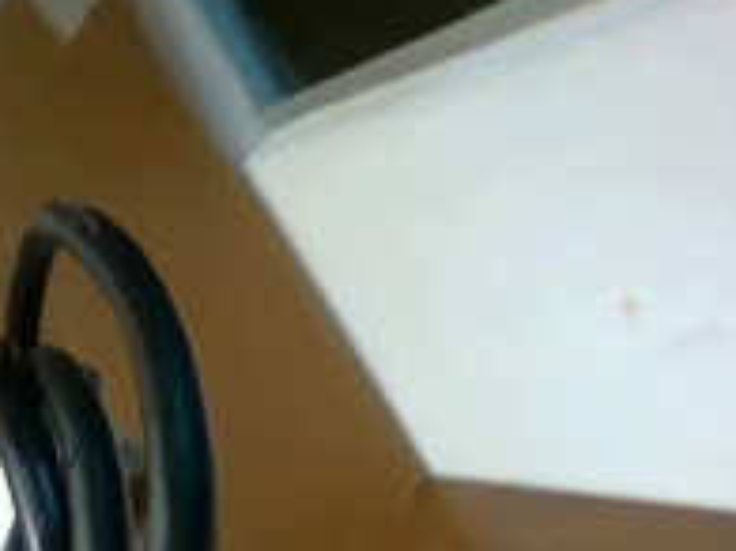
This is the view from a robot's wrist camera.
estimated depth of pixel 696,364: 87 centimeters
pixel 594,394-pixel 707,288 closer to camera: Pixel 707,288
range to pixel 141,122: 109 centimeters
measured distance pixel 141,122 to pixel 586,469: 47 centimeters
